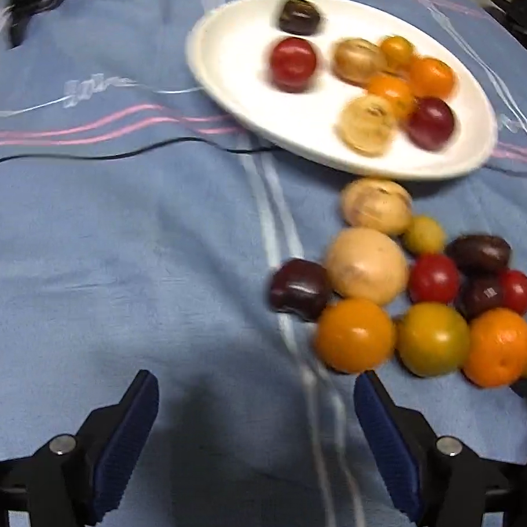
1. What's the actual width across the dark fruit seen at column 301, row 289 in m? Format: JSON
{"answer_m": 0.030}
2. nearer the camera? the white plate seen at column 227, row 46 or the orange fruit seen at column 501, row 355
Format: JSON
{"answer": "orange fruit"}
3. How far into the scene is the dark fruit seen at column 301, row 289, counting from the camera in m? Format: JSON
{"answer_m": 0.169}
